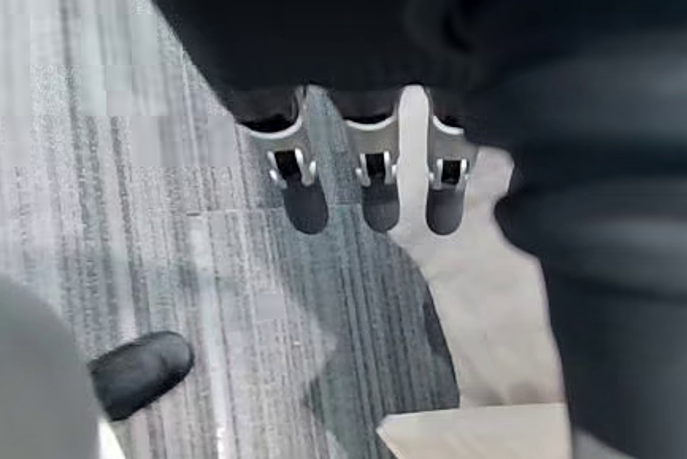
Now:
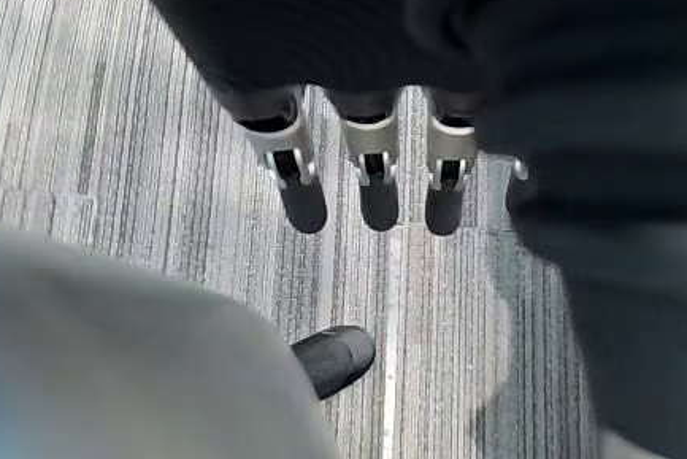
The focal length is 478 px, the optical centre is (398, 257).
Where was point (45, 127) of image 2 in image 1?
out of view
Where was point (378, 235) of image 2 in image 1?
[176, 230]
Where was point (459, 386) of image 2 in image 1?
[288, 363]
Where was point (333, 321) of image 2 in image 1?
[139, 326]
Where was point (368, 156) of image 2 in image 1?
on the gripper
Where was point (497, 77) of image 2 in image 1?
on the gripper
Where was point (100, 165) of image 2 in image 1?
out of view
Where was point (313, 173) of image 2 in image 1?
on the gripper
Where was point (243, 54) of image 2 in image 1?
on the gripper
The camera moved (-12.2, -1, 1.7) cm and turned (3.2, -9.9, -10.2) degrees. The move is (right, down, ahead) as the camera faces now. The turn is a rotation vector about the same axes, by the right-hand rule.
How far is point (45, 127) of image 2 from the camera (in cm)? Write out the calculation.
In image 1: out of view, so can't triangulate
Depth by eye ≈ 50.8 cm
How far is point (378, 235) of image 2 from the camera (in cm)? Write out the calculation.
In image 1: (176, 230)
Lens distortion: small
Corrected for the turn = (176, 230) rotated by (-3.2, 9.9, 10.2) degrees = (275, 228)
Shift in x = 275 - 378 = -103 px
Pixels from centre = 275 - 398 = -123 px
Depth = (focal length * move right - pixels from centre * move ahead) / shift = (478 * (-12.2) - (-123) * 1.7) / (-103) = (-5831.6 - (-209.1)) / (-103) = -5622.5 / (-103) = 54.6 cm
